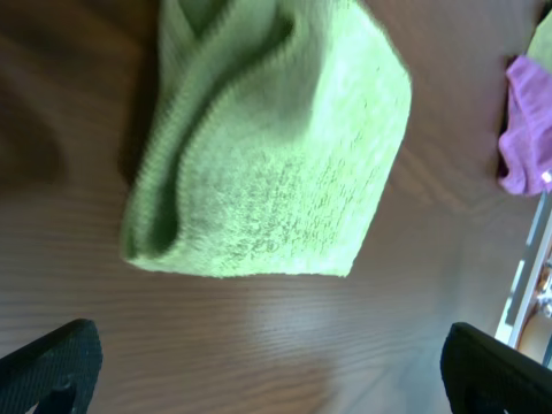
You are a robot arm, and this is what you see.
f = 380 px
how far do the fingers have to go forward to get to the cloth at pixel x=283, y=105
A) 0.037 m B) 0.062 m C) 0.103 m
B
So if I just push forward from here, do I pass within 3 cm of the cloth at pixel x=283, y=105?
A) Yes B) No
B
